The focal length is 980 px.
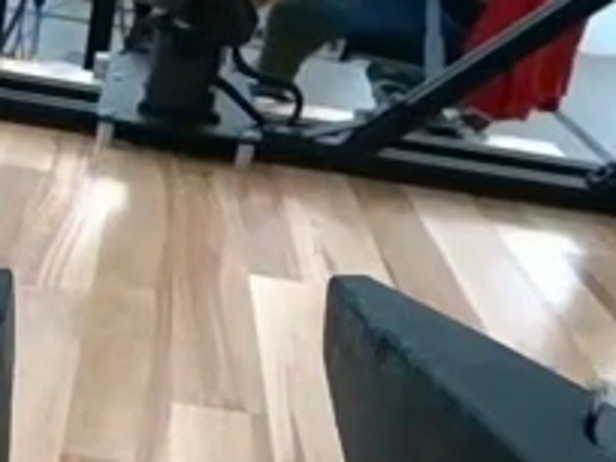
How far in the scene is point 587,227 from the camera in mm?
798

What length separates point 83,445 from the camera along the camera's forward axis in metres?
0.410

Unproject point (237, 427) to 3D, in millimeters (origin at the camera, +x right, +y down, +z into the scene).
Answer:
(-33, 88, 450)

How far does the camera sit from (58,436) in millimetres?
410

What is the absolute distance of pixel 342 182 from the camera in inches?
30.75

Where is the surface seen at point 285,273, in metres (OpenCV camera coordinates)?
(-0.016, 0.025, 0.609)

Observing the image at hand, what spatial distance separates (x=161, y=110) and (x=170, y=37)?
0.189ft

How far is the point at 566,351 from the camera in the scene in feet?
1.952

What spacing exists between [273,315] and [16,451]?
0.194 meters

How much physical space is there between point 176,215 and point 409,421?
1.866 feet

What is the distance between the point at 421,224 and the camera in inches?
28.87

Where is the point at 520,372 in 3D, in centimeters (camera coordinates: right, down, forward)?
(1.7, 1.1, 8.7)

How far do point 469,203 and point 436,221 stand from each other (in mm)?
66

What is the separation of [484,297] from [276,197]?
0.163 m

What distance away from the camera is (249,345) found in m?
0.518

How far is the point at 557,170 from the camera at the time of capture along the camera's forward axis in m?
0.836

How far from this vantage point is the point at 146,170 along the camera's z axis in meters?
0.716
